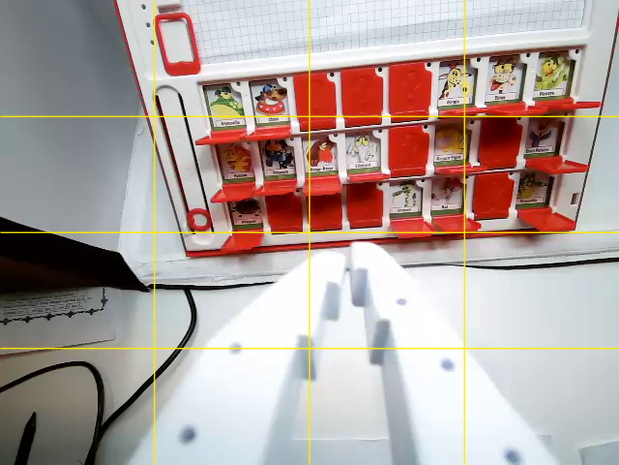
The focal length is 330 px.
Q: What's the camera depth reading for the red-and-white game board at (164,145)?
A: Approx. 0.248 meters
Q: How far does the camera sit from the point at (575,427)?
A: Approx. 0.215 meters
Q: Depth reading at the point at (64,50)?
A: Approx. 0.249 meters
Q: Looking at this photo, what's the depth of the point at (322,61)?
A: Approx. 0.224 meters
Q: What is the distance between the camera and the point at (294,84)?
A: Approx. 0.231 meters
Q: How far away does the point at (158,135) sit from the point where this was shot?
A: Approx. 0.245 meters
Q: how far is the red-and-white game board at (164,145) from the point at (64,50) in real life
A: Approx. 0.104 meters
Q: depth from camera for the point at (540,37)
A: Approx. 0.218 meters
